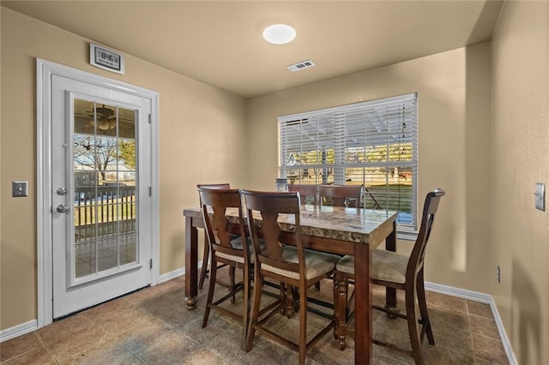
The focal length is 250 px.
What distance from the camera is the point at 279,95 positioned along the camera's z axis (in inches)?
149

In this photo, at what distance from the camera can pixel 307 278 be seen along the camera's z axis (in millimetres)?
1511

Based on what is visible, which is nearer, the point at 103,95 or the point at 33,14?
the point at 33,14

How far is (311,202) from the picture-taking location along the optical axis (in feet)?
11.1

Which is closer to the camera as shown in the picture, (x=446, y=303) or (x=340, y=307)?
(x=340, y=307)

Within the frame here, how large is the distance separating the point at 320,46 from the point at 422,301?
234 centimetres

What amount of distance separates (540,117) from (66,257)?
3396 mm

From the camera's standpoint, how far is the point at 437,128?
8.50ft

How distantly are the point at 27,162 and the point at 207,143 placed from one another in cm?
185

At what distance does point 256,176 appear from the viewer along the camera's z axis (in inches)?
161

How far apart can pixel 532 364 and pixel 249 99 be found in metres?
4.04

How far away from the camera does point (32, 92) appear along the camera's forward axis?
2.00 metres

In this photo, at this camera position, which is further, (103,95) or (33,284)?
(103,95)

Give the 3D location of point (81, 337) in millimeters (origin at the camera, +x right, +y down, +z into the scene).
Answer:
(-1462, 1170, 1893)

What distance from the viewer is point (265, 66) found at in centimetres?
290

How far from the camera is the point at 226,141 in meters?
3.78

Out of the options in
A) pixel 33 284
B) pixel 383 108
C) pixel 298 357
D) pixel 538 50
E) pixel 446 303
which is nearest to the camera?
pixel 538 50

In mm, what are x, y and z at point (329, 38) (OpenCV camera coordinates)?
(507, -1325, 2295)

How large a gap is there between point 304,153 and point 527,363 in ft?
9.30

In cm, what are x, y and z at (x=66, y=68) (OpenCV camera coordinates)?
(-179, -98, 216)

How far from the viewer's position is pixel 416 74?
2.70m

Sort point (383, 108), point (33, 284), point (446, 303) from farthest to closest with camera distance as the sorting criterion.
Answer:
point (383, 108), point (446, 303), point (33, 284)

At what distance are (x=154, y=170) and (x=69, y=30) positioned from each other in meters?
1.42
